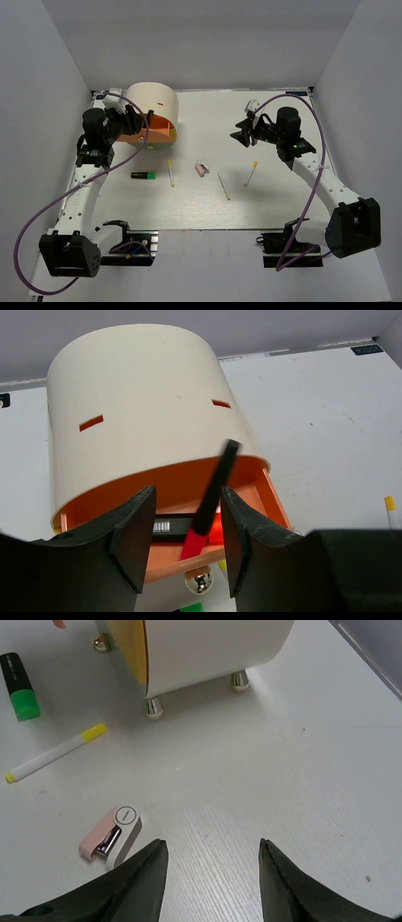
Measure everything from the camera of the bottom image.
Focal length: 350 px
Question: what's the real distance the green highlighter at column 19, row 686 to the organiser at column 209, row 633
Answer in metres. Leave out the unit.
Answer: 0.257

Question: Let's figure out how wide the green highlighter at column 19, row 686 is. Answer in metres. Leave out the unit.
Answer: 0.027

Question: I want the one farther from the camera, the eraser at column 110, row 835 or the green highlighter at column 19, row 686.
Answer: green highlighter

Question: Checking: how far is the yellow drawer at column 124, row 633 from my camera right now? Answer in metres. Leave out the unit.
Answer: 0.333

